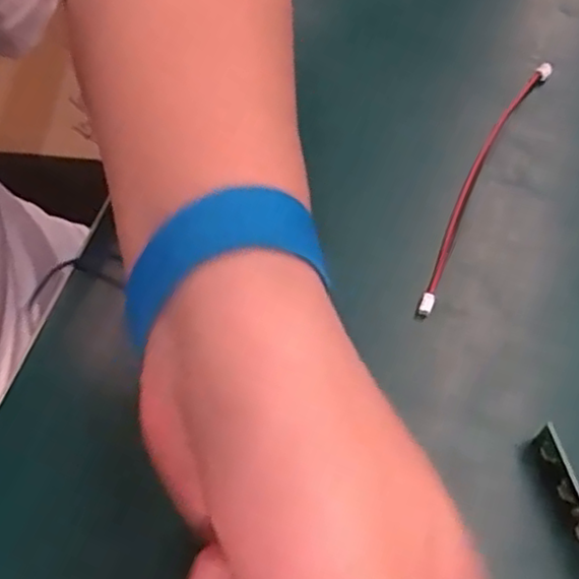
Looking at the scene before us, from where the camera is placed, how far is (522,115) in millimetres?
291

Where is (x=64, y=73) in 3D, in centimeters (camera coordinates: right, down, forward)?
(-23.9, -23.1, 73.5)

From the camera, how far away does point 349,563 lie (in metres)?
0.132

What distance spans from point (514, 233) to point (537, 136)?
49mm

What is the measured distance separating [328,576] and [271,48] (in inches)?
6.32

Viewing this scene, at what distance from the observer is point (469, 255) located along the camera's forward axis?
0.265m

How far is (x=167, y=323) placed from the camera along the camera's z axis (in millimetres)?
163

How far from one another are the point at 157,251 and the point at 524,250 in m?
0.160

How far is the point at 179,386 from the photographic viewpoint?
0.156 meters

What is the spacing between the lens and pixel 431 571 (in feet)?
0.451

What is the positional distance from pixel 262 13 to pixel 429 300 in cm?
11.6

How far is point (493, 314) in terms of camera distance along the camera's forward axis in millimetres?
260

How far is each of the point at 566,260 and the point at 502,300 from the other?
0.118 feet

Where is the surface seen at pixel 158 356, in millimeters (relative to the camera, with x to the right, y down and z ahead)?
(-30, 15, 166)

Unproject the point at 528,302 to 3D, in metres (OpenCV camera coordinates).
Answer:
(0.090, 0.004, 0.263)

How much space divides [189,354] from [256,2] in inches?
5.17

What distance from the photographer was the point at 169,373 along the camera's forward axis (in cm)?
16.2

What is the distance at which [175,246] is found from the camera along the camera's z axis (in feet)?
0.538
